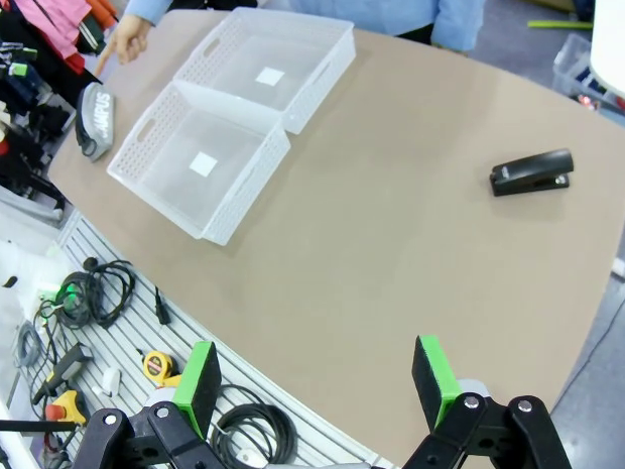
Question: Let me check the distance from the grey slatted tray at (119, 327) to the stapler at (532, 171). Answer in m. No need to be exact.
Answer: Estimated: 0.85 metres.

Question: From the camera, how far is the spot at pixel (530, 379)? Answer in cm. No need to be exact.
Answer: About 37 centimetres from the camera.

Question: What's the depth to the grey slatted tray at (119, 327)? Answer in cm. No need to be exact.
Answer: Approximately 74 centimetres.

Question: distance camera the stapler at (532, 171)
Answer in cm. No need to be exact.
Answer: Looks like 40 centimetres.

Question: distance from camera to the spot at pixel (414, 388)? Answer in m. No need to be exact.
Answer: The camera is 0.41 metres from the spot at pixel (414, 388).

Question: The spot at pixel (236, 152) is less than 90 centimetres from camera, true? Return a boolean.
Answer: True

